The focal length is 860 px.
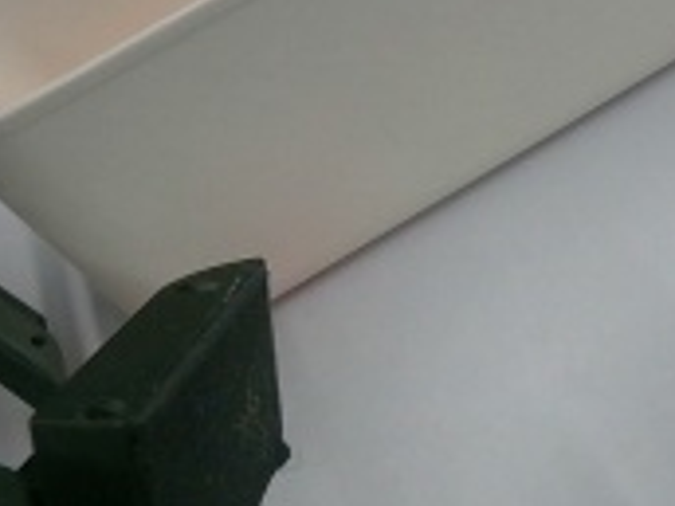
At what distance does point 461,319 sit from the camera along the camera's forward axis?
239mm

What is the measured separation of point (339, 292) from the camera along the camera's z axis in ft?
0.870

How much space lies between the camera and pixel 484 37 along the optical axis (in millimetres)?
236

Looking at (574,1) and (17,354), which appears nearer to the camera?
(17,354)

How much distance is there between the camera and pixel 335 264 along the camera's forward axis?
0.274m

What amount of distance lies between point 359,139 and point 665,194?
0.294ft

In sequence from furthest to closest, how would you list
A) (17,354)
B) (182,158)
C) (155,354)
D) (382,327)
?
(382,327) → (182,158) → (17,354) → (155,354)

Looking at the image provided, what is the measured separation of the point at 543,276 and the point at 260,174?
0.270 feet

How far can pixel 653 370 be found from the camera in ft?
0.667

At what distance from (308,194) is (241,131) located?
0.029m

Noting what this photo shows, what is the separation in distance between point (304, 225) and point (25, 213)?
0.071 m

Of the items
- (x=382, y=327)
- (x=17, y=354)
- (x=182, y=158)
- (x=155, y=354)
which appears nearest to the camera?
(x=155, y=354)

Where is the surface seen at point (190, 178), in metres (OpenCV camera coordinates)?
(-0.036, -0.018, 0.229)

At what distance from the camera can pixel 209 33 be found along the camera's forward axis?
0.684 feet

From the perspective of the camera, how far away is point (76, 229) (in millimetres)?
227

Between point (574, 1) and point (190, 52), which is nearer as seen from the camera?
point (190, 52)

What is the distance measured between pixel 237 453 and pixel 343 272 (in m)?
0.178

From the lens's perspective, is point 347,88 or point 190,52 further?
point 347,88

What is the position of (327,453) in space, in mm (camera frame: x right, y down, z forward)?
(-2, 53, 227)

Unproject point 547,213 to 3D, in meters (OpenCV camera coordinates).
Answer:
(0.063, -0.012, 0.253)

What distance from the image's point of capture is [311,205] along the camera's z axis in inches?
9.82

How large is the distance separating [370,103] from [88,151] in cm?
7.2

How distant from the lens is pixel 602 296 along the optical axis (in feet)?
0.738
